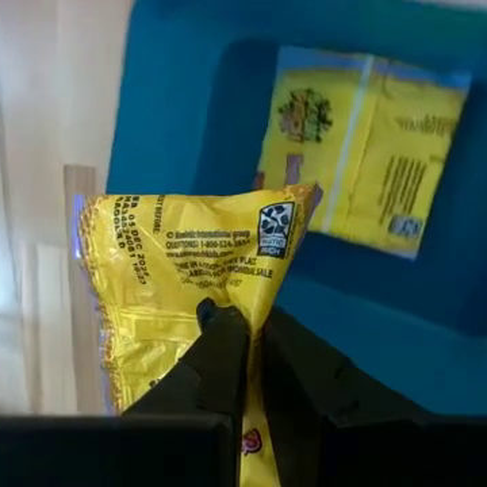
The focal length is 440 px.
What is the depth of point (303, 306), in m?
0.224
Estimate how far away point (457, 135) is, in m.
0.182
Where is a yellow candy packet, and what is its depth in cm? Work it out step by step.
Location: (364, 110)
Opposite edges: (342, 237), (376, 57)
Size in the image = √((376 - 342)² + (237 - 57)²) = 183 px
Real size ≈ 7.7 cm
Distance = focal length · real size / size in the image = 440 · 7.7 / 183 = 18.5 cm
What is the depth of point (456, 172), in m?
0.185
